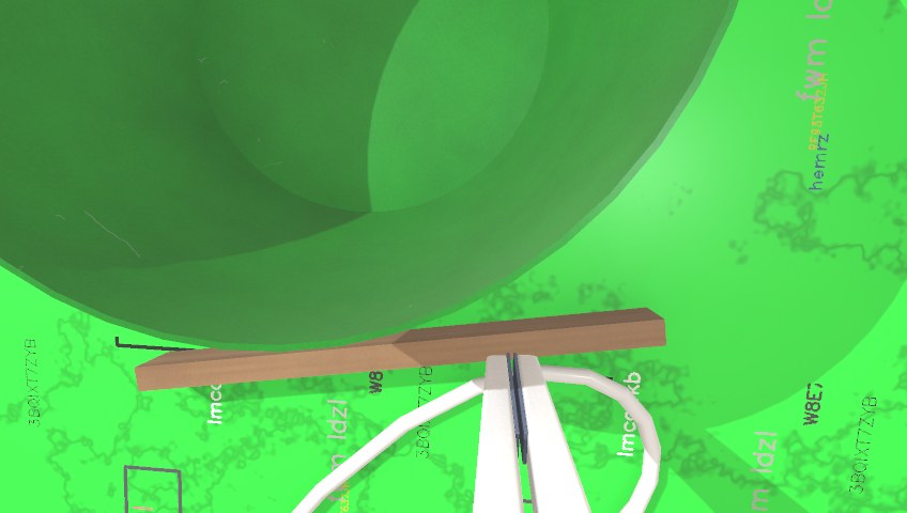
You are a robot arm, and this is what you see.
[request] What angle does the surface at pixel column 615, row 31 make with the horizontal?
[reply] Around 73 degrees.
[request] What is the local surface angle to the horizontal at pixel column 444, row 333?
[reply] Around 90 degrees.
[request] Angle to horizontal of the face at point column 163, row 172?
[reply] Around 72 degrees.
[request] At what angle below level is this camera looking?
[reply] Around 82 degrees.
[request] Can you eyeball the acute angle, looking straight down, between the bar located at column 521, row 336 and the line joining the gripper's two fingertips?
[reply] Around 6 degrees.
